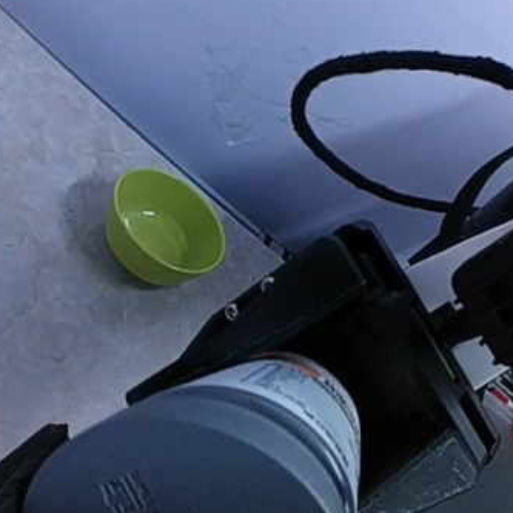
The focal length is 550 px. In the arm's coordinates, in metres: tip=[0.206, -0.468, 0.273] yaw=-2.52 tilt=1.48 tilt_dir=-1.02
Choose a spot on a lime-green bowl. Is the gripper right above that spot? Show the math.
Lime-green bowl: pixel (167, 236)
Where the gripper would land: (307, 456)
Offset right in the picture: about 0.041 m (measured parallel to the ground, though from here the point appears left of the landing spot)
Offset up in the picture: about 0.342 m
Picture right, in the arm's axes = (cos(yaw), sin(yaw)) = (cos(-2.52), sin(-2.52)) = (-0.813, -0.582)
Picture up, in the arm's axes = (-sin(yaw), cos(yaw)) = (0.582, -0.813)
Move = offset right * picture right + offset up * picture up = 0.041 * (-0.813, -0.582) + 0.342 * (0.582, -0.813) = (0.166, -0.302) m
New position = tip + move = (0.206, -0.468) + (0.166, -0.302) = (0.372, -0.770) m
Length of the move = sqrt(0.166^2 + (-0.302)^2) = 0.345 m
Lined up (within 0.02 m)? 0.345 >= 0.02, so no
